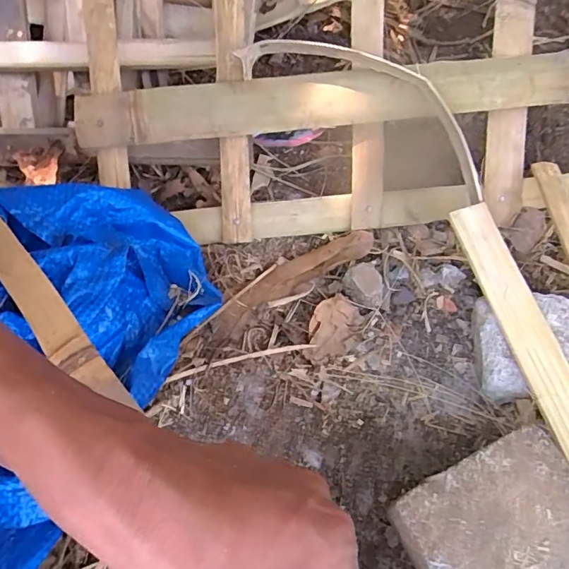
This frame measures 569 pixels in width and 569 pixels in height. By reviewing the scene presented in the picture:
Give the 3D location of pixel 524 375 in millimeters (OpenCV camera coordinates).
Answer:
(161, 61, 316)

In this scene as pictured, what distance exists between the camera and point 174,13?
0.432m

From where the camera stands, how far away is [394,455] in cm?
33.4

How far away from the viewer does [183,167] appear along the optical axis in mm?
451

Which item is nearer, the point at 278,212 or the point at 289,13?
the point at 278,212

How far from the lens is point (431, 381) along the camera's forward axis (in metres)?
0.362

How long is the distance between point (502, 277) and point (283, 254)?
0.174m

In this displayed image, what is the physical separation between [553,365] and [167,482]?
26.4cm

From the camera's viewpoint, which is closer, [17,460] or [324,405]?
[17,460]

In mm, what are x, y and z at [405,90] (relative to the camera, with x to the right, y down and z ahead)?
(96, -154, 374)

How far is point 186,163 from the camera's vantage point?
0.443 metres

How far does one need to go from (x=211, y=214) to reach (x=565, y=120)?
1.177 ft

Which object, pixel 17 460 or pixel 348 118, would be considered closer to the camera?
pixel 17 460

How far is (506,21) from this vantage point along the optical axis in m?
0.381

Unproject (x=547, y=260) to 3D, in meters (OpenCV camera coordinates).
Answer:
(0.217, -0.020, 0.390)

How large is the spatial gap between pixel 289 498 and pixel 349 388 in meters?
0.173

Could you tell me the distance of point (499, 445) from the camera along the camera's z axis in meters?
0.273

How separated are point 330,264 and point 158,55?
242 mm

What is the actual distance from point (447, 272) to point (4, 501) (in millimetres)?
343

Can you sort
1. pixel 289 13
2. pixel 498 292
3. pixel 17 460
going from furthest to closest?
pixel 289 13 → pixel 498 292 → pixel 17 460

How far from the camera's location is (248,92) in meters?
0.376

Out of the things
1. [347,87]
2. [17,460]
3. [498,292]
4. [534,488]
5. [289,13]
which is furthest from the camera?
[289,13]

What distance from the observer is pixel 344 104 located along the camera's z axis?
37.8 cm
